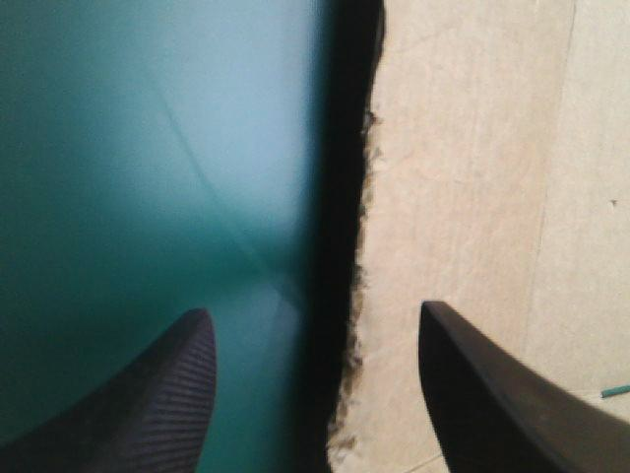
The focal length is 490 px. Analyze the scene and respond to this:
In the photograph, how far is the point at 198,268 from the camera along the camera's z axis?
0.496 feet

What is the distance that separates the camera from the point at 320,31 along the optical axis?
0.516 ft

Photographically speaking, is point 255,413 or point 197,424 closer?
point 197,424

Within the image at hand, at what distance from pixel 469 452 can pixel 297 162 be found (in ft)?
0.323

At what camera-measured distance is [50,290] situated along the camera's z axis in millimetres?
135

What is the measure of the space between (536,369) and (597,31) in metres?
0.151

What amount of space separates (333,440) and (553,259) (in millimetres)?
126

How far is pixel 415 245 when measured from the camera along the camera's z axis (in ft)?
0.568

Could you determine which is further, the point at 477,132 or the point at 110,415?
the point at 477,132

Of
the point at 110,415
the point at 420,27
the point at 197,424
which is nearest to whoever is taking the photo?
the point at 110,415

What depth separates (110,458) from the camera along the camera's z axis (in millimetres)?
64

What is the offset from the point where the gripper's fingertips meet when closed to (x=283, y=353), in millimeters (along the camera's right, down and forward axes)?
(-11, 17, 47)

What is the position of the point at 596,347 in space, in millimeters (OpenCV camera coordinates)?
(139, 66, 240)

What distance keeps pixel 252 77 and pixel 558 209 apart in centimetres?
14.8

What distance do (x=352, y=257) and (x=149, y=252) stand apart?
2.59 inches

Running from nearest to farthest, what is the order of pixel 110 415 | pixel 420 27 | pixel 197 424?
pixel 110 415, pixel 197 424, pixel 420 27

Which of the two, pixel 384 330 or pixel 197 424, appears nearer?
pixel 197 424

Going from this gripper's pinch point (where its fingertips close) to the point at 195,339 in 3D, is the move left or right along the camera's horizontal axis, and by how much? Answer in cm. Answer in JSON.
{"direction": "left", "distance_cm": 2.6}

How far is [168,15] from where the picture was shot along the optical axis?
13.7cm

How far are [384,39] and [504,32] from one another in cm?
5.8

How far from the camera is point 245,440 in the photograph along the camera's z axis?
0.545 feet

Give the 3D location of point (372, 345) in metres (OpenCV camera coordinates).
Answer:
(0.021, 0.046, 0.167)

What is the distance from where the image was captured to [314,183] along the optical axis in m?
0.163

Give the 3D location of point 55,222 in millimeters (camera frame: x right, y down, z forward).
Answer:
(-69, 3, 133)

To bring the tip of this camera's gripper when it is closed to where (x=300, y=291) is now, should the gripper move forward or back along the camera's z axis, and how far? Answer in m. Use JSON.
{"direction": "forward", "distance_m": 0.047}

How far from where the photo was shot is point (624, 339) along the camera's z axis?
9.79 inches

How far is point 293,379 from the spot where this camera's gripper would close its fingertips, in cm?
5.8
